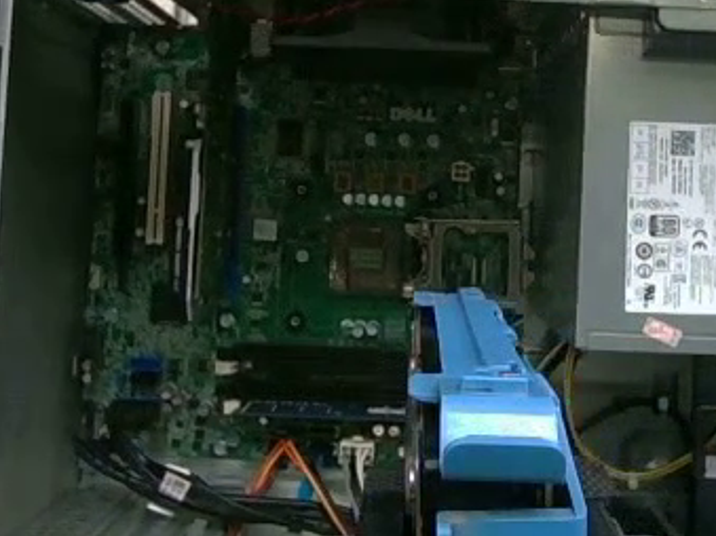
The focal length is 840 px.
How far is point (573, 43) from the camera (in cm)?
37.1
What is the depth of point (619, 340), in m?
0.34
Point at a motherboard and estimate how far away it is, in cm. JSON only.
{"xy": [284, 195], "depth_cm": 47.9}
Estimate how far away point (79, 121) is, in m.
0.45
